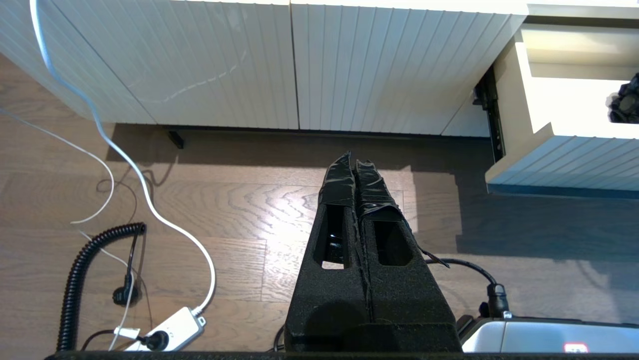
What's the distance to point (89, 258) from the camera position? Roughly 709 millimeters.
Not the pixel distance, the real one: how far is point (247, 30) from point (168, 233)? Roughly 497 millimeters.
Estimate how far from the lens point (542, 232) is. Roughly 755 millimeters.
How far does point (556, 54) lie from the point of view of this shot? Roughly 515 millimeters.
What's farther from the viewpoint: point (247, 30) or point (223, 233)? Point (223, 233).
